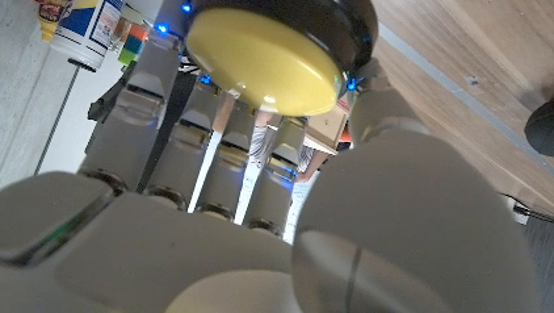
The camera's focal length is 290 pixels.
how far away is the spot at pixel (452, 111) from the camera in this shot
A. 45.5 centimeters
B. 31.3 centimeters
A.
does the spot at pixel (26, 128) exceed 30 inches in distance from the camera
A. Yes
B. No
A.
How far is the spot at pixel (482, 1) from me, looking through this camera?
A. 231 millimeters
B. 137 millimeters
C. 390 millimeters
A.
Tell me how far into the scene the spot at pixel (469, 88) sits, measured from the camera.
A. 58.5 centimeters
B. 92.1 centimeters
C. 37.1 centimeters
C.
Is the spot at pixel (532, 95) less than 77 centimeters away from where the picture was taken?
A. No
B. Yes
B.
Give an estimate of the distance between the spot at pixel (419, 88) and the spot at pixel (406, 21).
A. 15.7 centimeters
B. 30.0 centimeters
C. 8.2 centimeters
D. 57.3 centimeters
A.
